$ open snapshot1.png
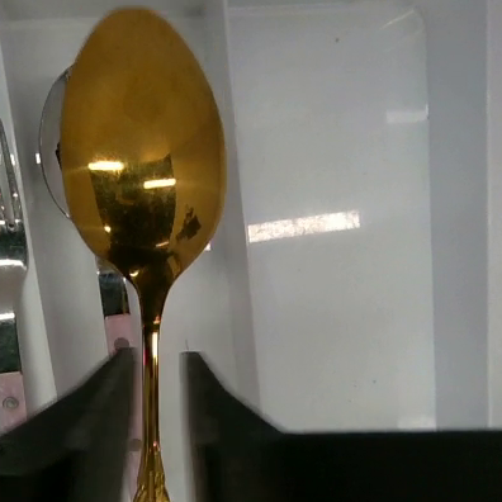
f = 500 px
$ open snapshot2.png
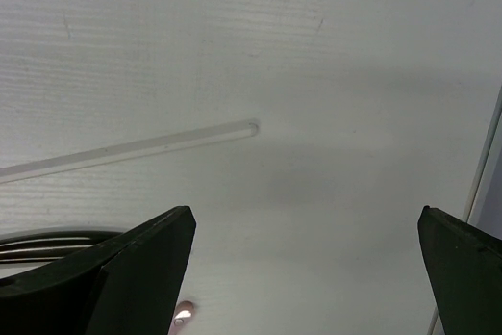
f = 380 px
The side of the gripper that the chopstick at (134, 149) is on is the left.
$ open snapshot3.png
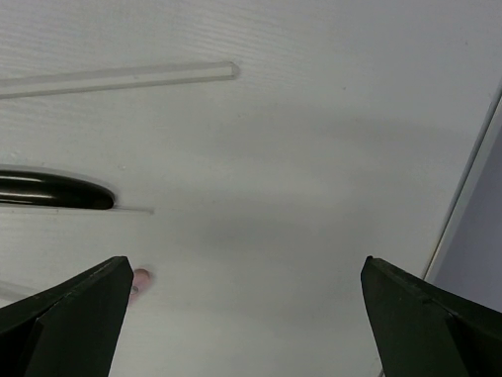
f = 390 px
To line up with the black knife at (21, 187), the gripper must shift left.
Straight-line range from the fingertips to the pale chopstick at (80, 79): 12.1 cm.
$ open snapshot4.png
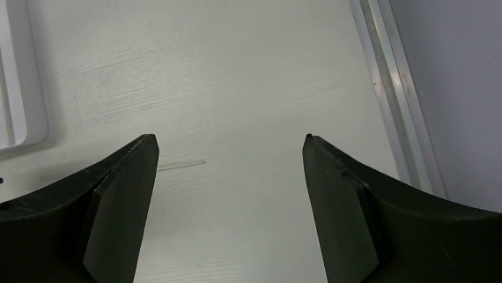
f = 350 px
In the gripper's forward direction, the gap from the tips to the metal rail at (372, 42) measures 20.6 cm.
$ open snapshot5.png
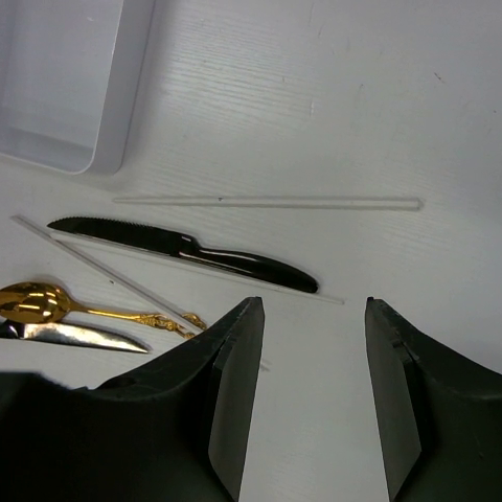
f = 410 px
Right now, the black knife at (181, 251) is 19.3 cm from the gripper tips.
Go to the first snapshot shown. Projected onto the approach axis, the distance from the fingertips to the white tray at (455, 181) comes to 10.9 cm.
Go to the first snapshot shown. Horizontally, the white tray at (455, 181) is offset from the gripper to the right.
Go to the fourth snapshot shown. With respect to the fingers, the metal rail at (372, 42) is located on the right.
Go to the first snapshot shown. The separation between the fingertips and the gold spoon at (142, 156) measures 5.9 cm.
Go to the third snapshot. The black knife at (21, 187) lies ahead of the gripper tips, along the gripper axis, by 5.7 cm.
